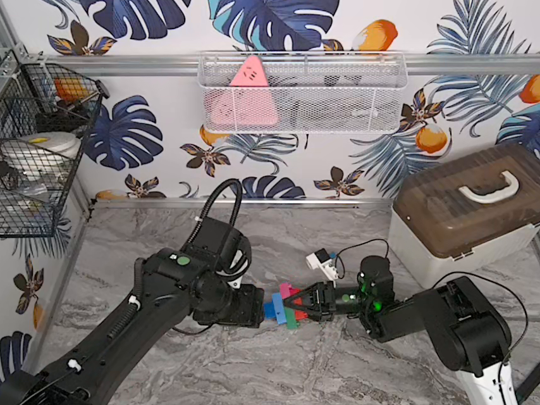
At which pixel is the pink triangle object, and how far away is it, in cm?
(249, 100), 91.9 cm
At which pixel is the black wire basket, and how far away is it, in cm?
(9, 163), 84.3 cm
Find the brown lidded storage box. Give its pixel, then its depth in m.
(503, 191), 0.966 m
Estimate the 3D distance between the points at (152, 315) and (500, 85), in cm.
89.1
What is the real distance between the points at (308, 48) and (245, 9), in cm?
14.4
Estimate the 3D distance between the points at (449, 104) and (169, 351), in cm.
81.3
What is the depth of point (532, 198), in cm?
96.6
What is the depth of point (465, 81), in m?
0.998
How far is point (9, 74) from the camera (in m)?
0.907
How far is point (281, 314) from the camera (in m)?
0.966
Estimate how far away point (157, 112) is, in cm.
107.4
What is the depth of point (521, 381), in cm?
93.2
